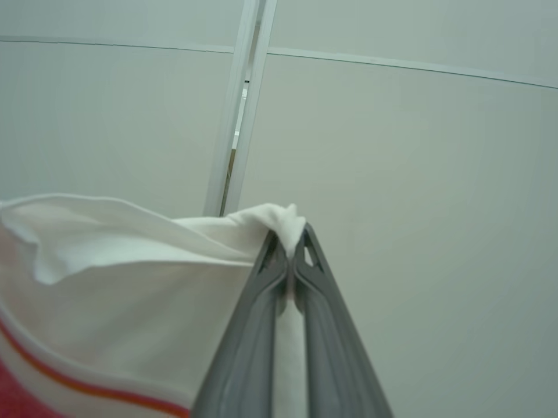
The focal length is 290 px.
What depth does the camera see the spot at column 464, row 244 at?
approx. 0.647 metres
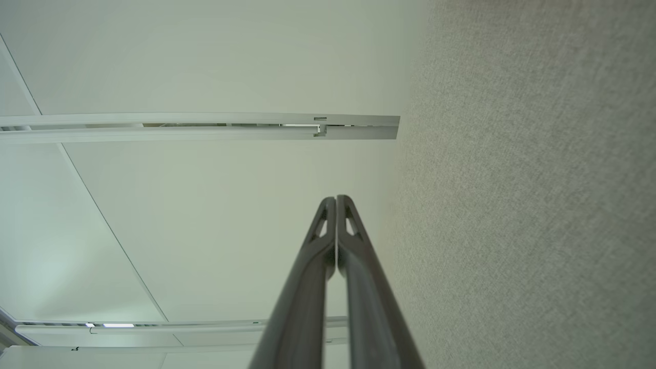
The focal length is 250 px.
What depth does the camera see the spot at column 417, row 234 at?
approx. 0.302 metres
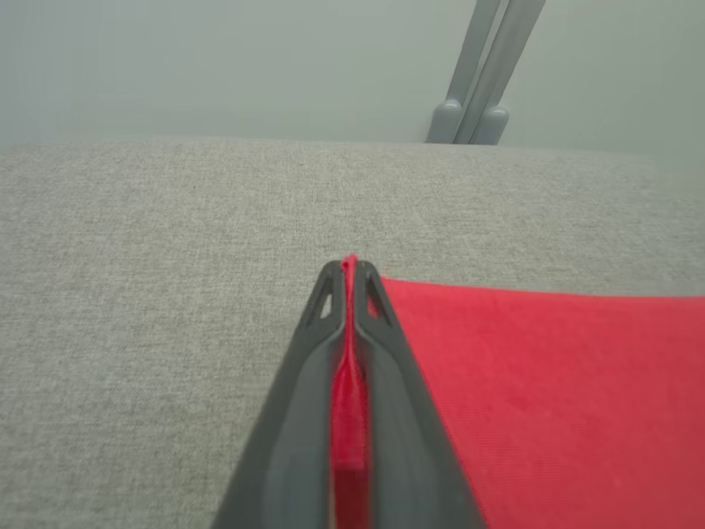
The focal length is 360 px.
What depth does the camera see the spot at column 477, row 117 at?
approx. 0.533 metres
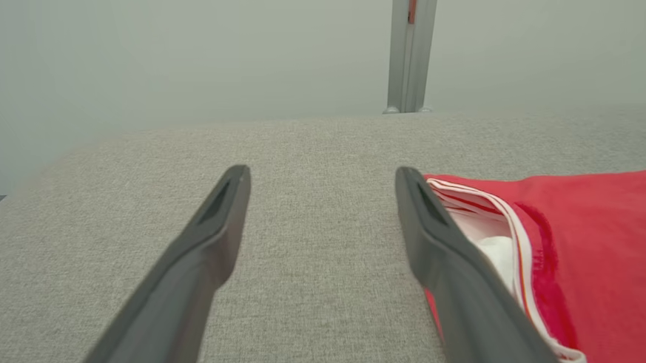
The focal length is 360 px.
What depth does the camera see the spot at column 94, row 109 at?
approx. 0.747 metres
